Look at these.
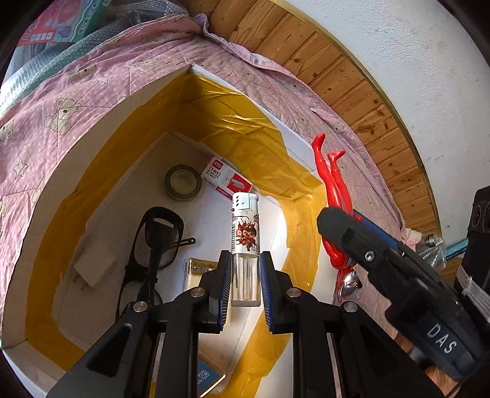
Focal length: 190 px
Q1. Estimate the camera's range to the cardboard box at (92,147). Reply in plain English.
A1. I'd estimate 96 mm.

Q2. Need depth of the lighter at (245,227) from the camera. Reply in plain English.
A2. Estimated at 123 mm.

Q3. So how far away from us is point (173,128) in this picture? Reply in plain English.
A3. 226 mm.

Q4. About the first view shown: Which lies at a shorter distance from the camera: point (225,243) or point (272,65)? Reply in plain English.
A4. Point (225,243), it seems.

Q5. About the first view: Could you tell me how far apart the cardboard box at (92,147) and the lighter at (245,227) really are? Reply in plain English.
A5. 125 mm or so.

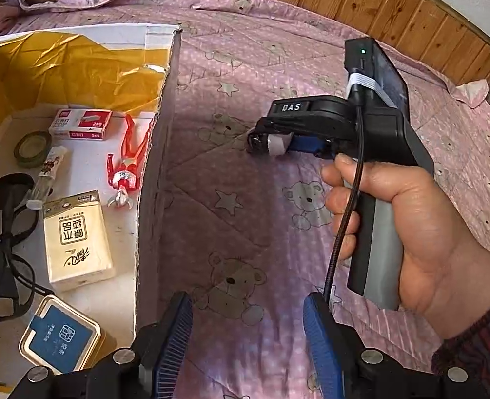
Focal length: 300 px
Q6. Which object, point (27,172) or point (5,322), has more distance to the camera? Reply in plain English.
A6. It would be point (27,172).

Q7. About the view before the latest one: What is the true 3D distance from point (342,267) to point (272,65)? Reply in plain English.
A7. About 516 mm, straight-line.

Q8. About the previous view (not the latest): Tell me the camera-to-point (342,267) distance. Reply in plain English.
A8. It's 94 mm away.

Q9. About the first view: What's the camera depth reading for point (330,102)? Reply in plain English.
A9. 453 mm, roughly.

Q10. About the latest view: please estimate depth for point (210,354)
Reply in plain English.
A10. Roughly 205 mm.

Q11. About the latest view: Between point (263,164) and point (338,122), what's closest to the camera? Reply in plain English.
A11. Looks like point (338,122).

